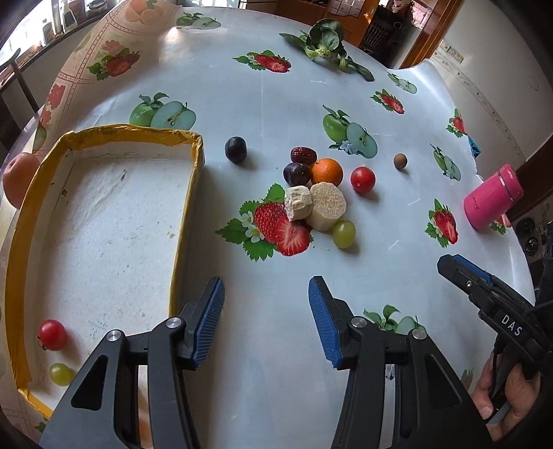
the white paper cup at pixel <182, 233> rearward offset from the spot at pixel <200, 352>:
Not in view.
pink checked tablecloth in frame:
No.
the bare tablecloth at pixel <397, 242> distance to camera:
21.2 cm.
